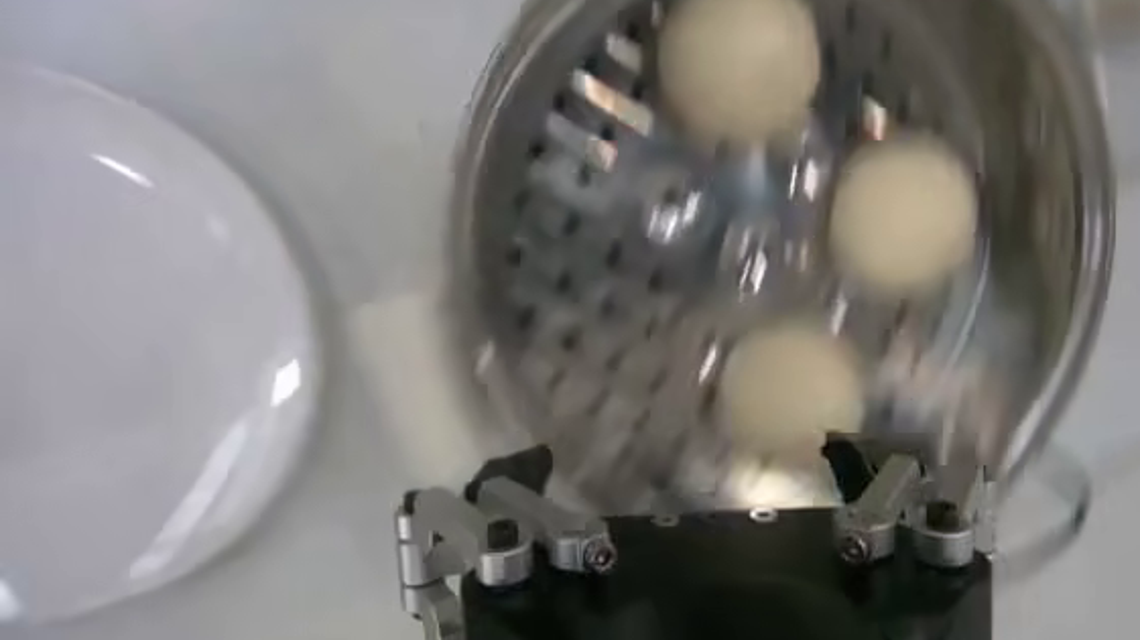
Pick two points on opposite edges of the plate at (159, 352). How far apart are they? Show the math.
Physical span ≈ 29.7 cm
Edge pixels: (160, 116), (160, 584)
Apparent span = 584 − 116 = 468 px
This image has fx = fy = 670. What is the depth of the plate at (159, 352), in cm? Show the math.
Distance = focal length × physical span ÷ apparent span = 670 × 29.7 ÷ 468 = 42.5 cm
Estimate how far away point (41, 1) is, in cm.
36.3
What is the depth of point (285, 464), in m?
0.437
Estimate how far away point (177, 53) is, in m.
0.384
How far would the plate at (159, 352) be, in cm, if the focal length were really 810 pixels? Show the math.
Distance = focal length × physical span ÷ apparent span = 810 × 29.7 ÷ 468 = 51.4 cm
